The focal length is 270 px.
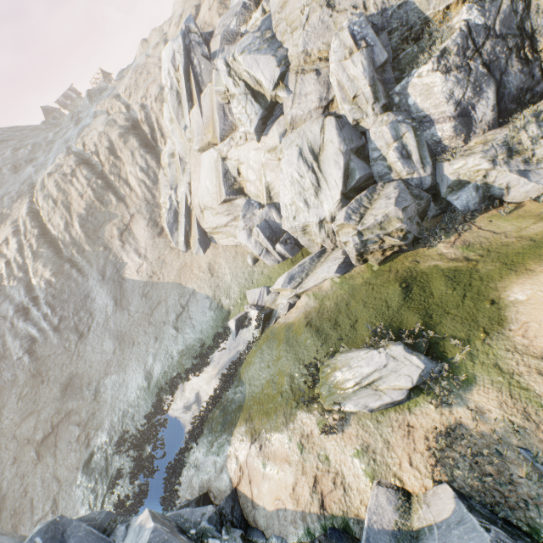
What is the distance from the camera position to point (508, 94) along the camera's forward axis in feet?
34.3

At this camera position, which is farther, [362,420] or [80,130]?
[80,130]

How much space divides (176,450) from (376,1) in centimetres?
2399

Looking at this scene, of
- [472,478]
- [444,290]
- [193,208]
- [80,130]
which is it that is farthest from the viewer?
[80,130]

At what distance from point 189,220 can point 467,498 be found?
77.0 feet

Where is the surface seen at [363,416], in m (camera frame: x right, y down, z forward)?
(2.88, 4.53, 8.51)

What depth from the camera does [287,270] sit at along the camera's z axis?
16.8 metres

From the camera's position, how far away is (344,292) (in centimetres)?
1259

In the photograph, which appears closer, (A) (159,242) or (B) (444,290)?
(B) (444,290)

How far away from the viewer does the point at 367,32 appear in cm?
1148

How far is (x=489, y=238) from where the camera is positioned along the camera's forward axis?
972cm

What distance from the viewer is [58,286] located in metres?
27.4

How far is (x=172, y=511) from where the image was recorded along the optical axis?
9977 mm

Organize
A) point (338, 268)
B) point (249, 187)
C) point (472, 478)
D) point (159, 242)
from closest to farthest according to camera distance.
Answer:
point (472, 478), point (338, 268), point (249, 187), point (159, 242)

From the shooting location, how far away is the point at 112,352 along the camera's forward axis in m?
22.4

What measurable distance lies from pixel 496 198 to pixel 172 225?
76.0 ft

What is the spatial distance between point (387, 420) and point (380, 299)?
14.7 ft

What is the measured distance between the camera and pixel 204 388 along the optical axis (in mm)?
16047

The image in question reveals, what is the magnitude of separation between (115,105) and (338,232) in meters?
43.8

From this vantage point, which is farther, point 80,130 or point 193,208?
point 80,130

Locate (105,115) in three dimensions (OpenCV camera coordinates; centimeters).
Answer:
(-2421, -2272, 3962)

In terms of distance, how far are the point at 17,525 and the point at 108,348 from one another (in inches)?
448

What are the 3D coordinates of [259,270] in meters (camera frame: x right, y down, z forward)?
(-0.83, -0.09, 18.33)
